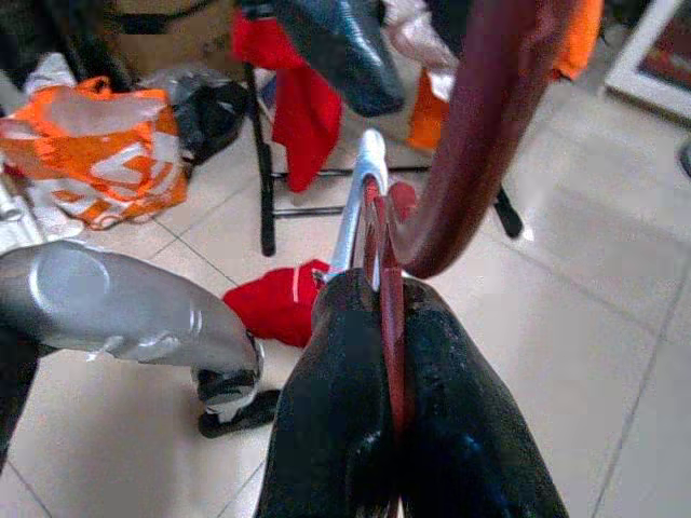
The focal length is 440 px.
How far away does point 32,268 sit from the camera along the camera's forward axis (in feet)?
1.08

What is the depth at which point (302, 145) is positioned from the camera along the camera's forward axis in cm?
101.4

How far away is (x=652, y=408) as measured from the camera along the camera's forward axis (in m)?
0.91

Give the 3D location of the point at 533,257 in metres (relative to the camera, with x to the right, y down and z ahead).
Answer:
(0.488, 0.005, 1.118)

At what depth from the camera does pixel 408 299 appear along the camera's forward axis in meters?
0.07

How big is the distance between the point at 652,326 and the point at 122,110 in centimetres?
130.4

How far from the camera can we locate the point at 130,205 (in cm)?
111.3

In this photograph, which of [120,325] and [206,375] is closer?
[120,325]

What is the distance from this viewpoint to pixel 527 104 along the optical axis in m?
0.06

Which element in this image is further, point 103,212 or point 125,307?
point 103,212

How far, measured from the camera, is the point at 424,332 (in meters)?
0.07

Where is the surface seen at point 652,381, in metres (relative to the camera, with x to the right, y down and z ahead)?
(0.670, 0.274, 0.940)

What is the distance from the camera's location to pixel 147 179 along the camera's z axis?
1.06 m

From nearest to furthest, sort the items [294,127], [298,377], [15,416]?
[298,377] < [15,416] < [294,127]

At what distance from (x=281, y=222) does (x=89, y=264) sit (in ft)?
2.73

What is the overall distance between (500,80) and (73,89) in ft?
3.80

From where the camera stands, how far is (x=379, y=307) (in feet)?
0.24

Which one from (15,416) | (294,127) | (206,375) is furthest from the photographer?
(294,127)

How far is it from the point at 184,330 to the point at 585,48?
2.375 feet

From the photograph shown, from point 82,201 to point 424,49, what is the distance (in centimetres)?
87.6

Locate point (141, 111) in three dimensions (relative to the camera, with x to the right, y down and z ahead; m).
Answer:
(-0.446, -0.316, 0.947)

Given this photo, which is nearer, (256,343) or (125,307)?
(125,307)

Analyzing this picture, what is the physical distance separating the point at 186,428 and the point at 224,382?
14.80 inches
